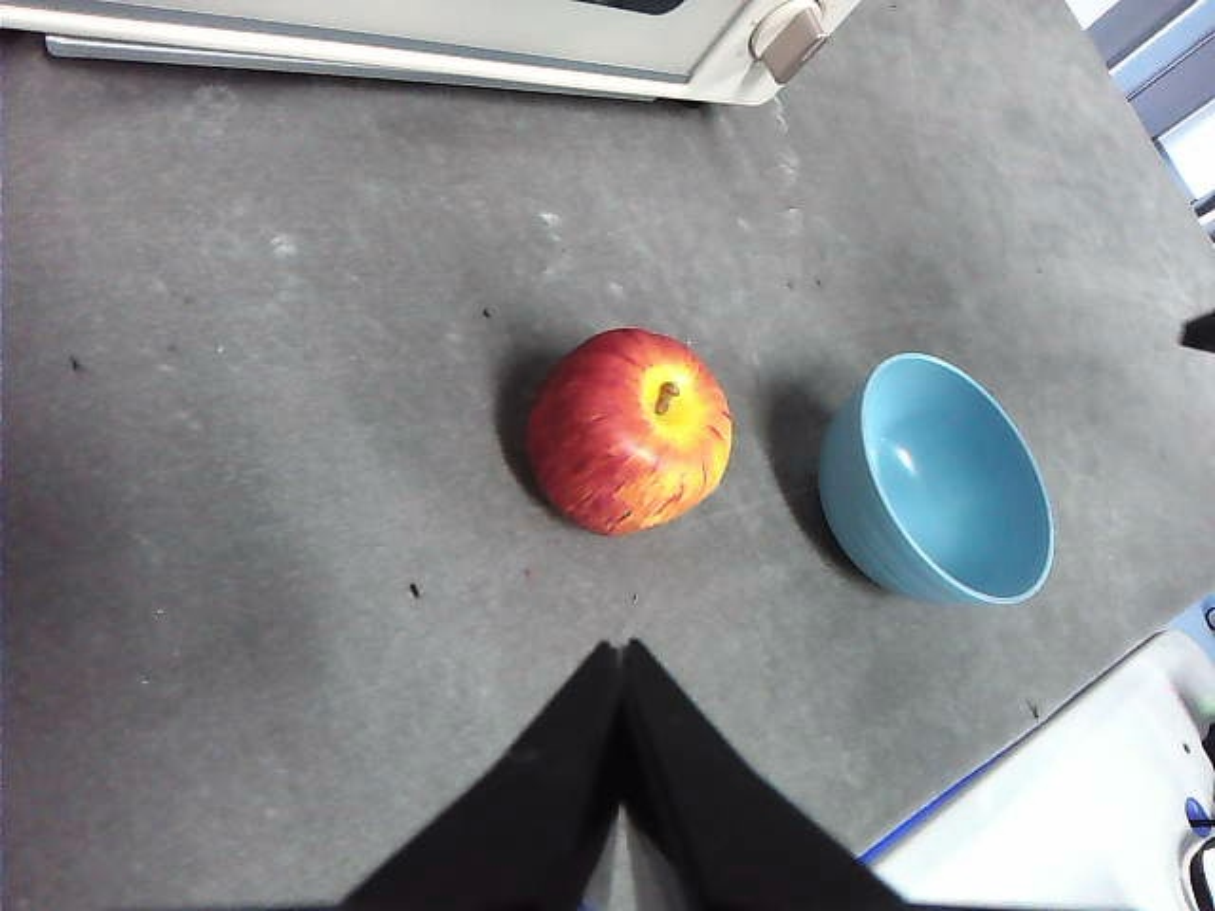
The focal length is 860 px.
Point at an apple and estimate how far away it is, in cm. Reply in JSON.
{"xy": [631, 427], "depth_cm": 29.6}
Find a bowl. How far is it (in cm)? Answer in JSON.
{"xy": [931, 483], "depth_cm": 45.4}
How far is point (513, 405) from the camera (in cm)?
34.7
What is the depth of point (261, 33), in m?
0.31
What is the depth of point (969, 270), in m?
0.59
